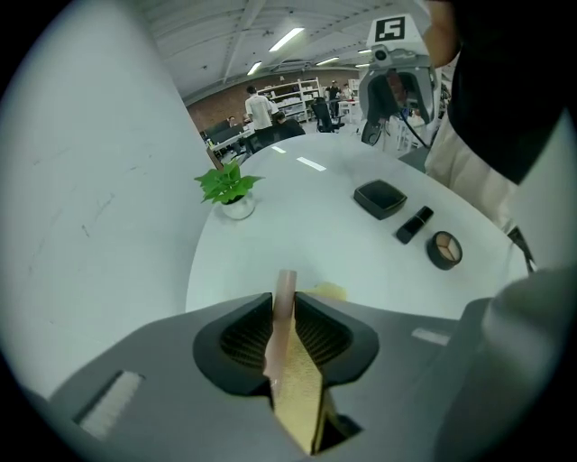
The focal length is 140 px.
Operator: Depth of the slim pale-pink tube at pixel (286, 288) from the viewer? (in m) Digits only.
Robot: 0.118
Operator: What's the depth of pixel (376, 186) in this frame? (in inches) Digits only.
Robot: 7.9
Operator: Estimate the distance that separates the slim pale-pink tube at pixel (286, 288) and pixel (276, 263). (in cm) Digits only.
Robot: 6.3
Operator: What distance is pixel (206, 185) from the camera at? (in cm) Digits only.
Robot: 19.6
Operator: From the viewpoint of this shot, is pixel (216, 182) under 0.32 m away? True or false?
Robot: true
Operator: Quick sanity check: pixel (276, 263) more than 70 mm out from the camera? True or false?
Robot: true
